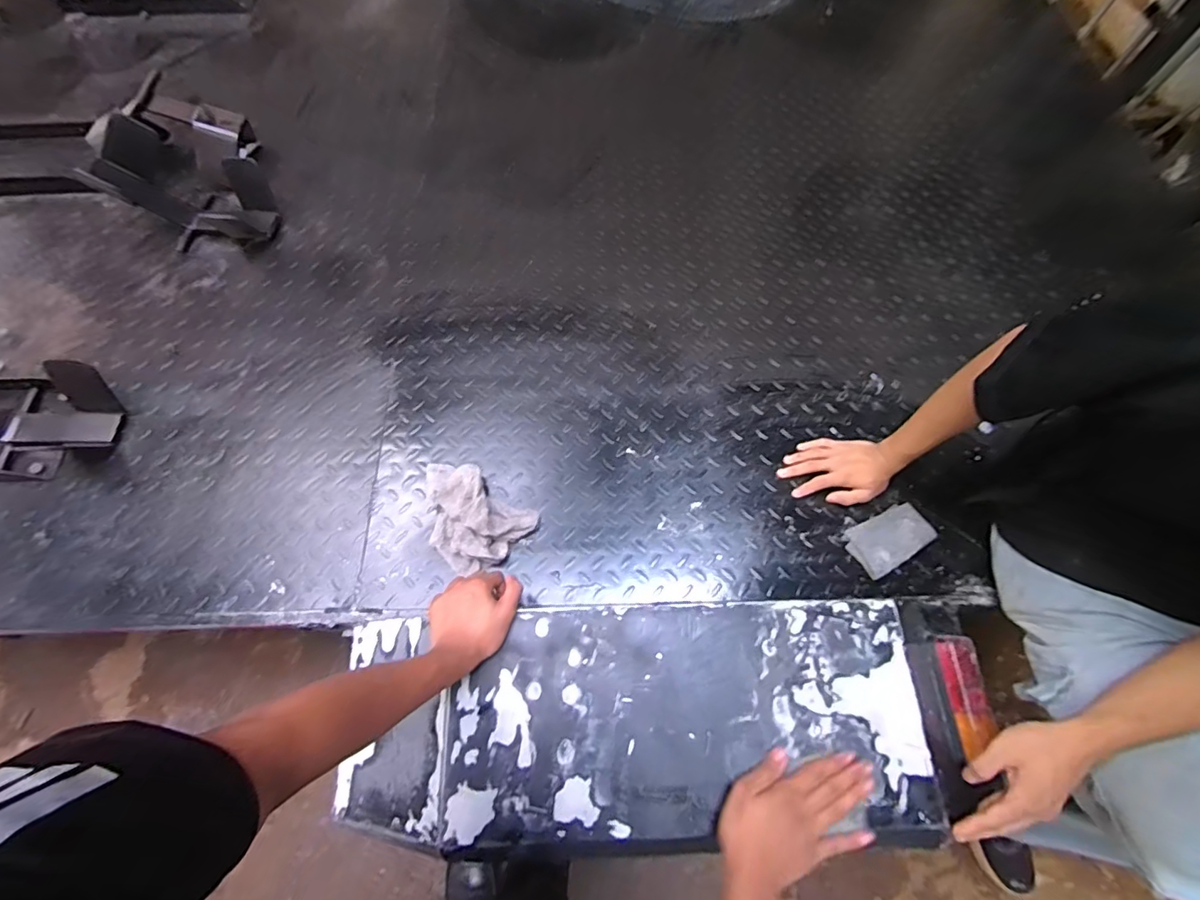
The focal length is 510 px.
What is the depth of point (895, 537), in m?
0.743
